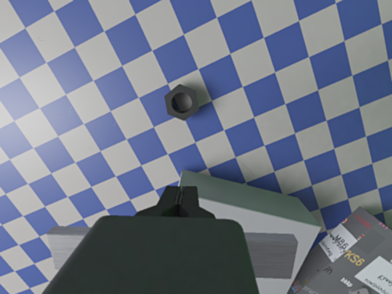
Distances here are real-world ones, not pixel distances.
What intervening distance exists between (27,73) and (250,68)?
0.234m

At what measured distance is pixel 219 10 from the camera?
0.206 metres

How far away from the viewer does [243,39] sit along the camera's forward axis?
21.3 centimetres

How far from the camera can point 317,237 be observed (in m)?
0.282

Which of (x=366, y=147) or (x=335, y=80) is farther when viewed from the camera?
(x=366, y=147)

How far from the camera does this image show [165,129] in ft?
0.796

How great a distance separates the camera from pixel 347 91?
22.6cm

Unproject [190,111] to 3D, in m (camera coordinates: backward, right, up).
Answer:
(-0.219, -0.006, 0.036)

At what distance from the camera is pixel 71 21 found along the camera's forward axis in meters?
0.212

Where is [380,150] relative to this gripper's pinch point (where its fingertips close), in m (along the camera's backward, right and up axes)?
(-0.104, 0.219, 0.029)

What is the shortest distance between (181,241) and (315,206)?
0.253m

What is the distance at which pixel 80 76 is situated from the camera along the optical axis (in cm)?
22.7

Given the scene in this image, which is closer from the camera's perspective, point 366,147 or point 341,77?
point 341,77

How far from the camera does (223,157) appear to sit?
9.88 inches

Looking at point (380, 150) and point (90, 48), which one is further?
point (380, 150)

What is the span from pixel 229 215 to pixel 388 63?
222 millimetres

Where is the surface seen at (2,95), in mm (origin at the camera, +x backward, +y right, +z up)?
(-235, -211, 57)

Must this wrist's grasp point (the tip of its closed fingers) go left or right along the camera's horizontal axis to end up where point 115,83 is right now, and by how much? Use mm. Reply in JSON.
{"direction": "left", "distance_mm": 76}

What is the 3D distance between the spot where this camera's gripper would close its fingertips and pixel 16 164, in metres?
0.239

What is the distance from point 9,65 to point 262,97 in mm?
268

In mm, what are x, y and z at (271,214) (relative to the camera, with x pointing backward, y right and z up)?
(-209, 73, -66)

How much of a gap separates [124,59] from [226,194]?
17.5 cm

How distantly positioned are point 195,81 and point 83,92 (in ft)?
0.398

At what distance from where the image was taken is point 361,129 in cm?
23.8
